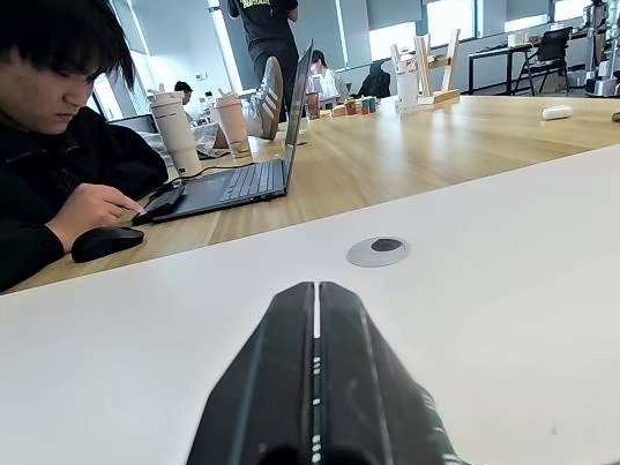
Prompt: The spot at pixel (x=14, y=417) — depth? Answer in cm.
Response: 21.1 cm

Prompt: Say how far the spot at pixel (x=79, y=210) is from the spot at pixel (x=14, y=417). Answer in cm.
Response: 37.9 cm

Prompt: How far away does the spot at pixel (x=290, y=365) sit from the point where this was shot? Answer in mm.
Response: 63 mm

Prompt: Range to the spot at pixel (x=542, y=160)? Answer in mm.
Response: 458 mm

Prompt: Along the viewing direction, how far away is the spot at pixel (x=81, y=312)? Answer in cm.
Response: 31.7 cm

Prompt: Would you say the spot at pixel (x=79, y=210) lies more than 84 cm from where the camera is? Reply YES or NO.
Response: NO

